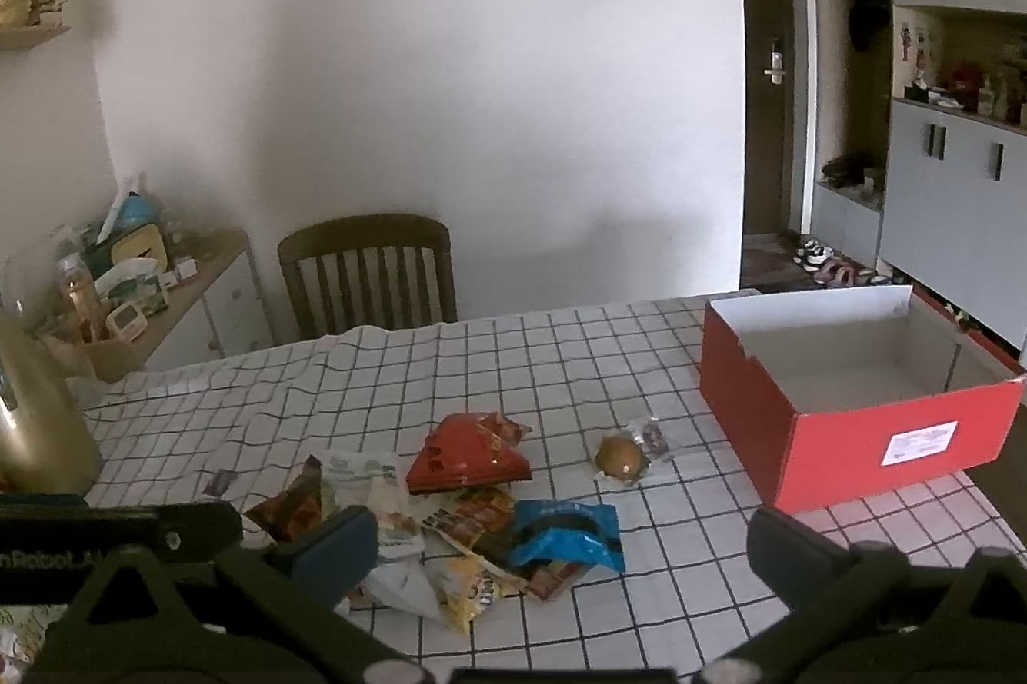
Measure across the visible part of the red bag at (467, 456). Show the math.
Actual size ≈ 6.5 cm
Edges: (462, 413), (471, 486)
Apparent size = sqrt((471 - 462)^2 + (486 - 413)^2) = 74 px
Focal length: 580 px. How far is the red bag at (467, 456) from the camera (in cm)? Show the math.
Depth = focal length * actual size / apparent size = 580 * 6.5 / 74 = 50.9 cm
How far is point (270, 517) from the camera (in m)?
0.429
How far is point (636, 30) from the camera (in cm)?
116.4
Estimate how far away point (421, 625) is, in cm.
38.2
